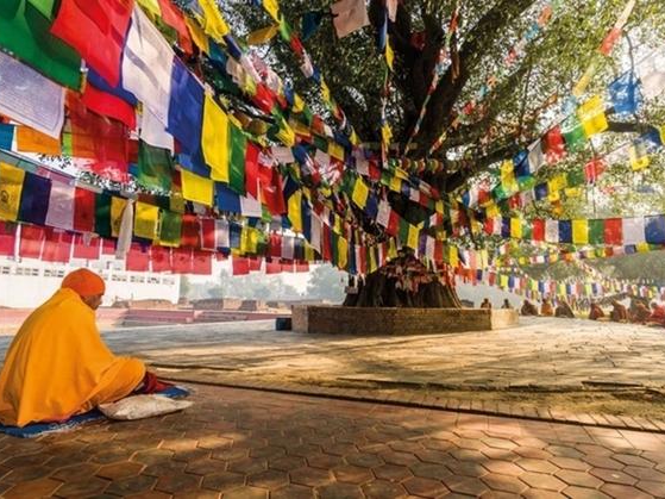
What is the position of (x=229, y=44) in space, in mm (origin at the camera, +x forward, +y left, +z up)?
(5323, 1240, 2470)

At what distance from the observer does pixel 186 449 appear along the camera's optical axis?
3026mm

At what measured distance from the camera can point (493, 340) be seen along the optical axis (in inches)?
389

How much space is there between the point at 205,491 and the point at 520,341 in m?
8.71

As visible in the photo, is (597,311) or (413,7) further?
(597,311)

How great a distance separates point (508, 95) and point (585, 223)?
12.4ft

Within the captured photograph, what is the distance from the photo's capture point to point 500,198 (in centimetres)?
1194

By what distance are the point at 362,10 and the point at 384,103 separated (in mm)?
2666

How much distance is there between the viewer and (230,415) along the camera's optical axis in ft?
12.8

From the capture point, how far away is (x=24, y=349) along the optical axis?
11.9ft

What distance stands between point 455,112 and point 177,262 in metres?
9.89

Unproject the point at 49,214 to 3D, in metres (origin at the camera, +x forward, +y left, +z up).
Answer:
(7.26, 4.55, 0.56)

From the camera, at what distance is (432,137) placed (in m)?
11.4

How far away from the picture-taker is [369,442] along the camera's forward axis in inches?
124

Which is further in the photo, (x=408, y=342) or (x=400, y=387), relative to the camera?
(x=408, y=342)

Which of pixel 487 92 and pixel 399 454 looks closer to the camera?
pixel 399 454

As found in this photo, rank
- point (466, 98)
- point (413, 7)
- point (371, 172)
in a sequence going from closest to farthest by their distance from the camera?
1. point (371, 172)
2. point (413, 7)
3. point (466, 98)

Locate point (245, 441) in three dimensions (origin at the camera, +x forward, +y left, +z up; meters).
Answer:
(3.20, 0.63, -1.39)

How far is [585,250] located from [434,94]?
12159mm

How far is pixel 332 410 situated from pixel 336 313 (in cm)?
816

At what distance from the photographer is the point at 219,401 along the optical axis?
4.38m

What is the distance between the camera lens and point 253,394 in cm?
469

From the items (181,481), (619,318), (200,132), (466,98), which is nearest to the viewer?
(181,481)
